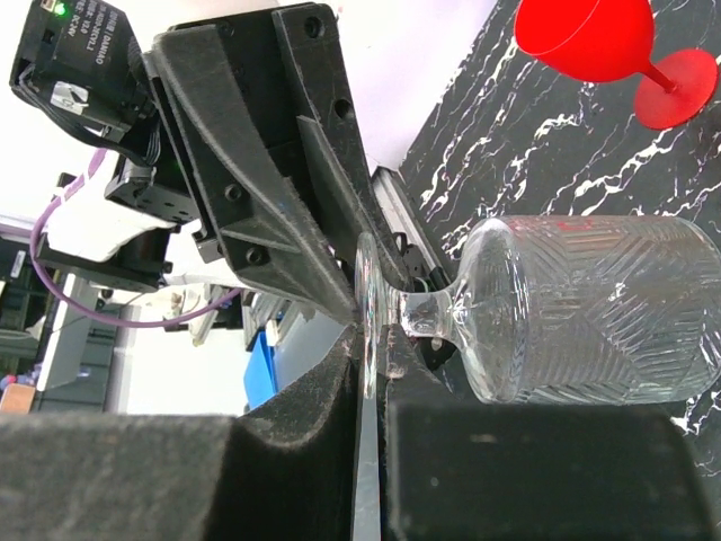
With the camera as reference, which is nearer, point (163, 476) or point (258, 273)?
point (163, 476)

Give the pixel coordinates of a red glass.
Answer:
(606,40)

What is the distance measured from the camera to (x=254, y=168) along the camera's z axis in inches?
7.05

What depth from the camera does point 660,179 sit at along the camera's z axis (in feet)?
1.365

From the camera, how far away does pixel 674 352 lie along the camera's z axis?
0.140 meters

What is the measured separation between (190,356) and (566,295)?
239.3 centimetres

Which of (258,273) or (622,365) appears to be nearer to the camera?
(622,365)

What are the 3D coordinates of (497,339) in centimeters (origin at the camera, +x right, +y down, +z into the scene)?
(4.2, 2.1, 14.5)

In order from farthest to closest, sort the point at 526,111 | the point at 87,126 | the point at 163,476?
the point at 526,111, the point at 87,126, the point at 163,476

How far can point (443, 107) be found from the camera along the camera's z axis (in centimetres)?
75.7

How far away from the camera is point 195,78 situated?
0.584 feet

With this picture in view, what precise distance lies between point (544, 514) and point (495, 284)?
0.124 metres

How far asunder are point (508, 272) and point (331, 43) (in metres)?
0.117

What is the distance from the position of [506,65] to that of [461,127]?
0.102 metres

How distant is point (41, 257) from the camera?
478 mm

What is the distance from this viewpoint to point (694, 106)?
0.401 meters

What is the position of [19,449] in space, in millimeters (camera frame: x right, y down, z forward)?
(-22, 12, 33)

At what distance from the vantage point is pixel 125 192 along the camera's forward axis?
336 millimetres
